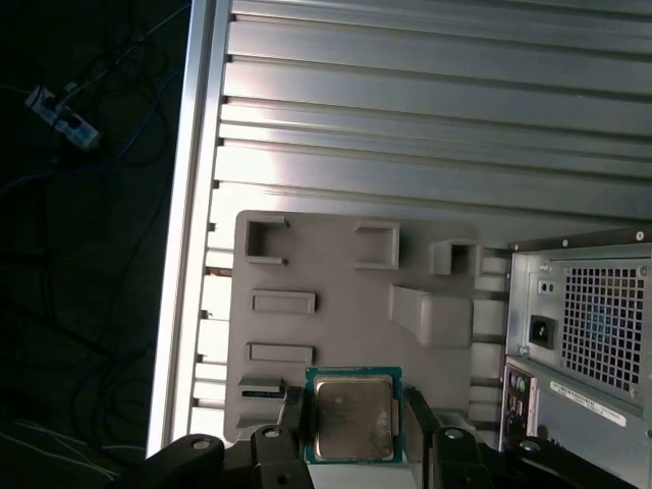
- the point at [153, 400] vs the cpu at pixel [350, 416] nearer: The cpu at pixel [350, 416].
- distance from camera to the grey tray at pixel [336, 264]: 36.2 centimeters.
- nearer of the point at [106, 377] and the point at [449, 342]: The point at [449, 342].
